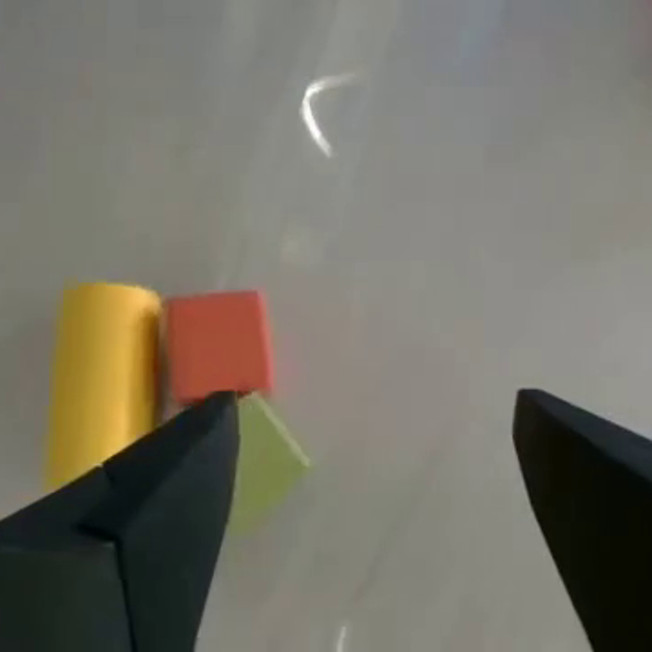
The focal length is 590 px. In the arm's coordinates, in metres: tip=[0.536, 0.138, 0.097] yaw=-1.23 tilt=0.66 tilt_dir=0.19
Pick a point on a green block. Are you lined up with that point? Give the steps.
Green block: at (268, 453)
Where the gripper would land if it went straight down: (338, 453)
Gap right in the picture ≈ -0.022 m
Gap up in the picture ≈ -0.003 m
Picture right, in the arm's axes = (cos(yaw), sin(yaw)) = (cos(-1.23), sin(-1.23)) = (0.334, -0.942)
Picture up, in the arm's axes = (-sin(yaw), cos(yaw)) = (0.942, 0.334)
Move = gap right × picture right + gap up × picture up = -0.022 × (0.334, -0.942) + (-0.003) × (0.942, 0.334) = (-0.010, 0.020) m
Target = tip + move = (0.536, 0.138) + (-0.010, 0.020) = (0.526, 0.158) m
Distance to move = √((-0.010)² + 0.020²) = 0.022 m
Lined up (within 0.02 m)? 0.022 ≥ 0.02, so no
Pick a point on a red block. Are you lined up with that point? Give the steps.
Red block: at (216, 343)
Where the gripper would land if it went straight down: (338, 453)
Gap right in the picture ≈ -0.038 m
Gap up in the picture ≈ 0.027 m
Picture right, in the arm's axes = (cos(yaw), sin(yaw)) = (cos(-1.23), sin(-1.23)) = (0.334, -0.942)
Picture up, in the arm's axes = (-sin(yaw), cos(yaw)) = (0.942, 0.334)
Move = gap right × picture right + gap up × picture up = -0.038 × (0.334, -0.942) + 0.027 × (0.942, 0.334) = (0.013, 0.045) m
Target = tip + move = (0.536, 0.138) + (0.013, 0.045) = (0.549, 0.183) m
Distance to move = √(0.013² + 0.045²) = 0.047 m
Lined up (within 0.02 m)? 0.047 ≥ 0.02, so no
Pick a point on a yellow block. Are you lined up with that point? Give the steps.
Yellow block: at (104, 384)
Where the gripper would land if it went straight down: (338, 453)
Gap right in the picture ≈ -0.068 m
Gap up in the picture ≈ 0.016 m
Picture right, in the arm's axes = (cos(yaw), sin(yaw)) = (cos(-1.23), sin(-1.23)) = (0.334, -0.942)
Picture up, in the arm's axes = (-sin(yaw), cos(yaw)) = (0.942, 0.334)
Move = gap right × picture right + gap up × picture up = -0.068 × (0.334, -0.942) + 0.016 × (0.942, 0.334) = (-0.008, 0.069) m
Target = tip + move = (0.536, 0.138) + (-0.008, 0.069) = (0.528, 0.207) m
Distance to move = √((-0.008)² + 0.069²) = 0.069 m
Lined up (within 0.02 m)? 0.069 ≥ 0.02, so no
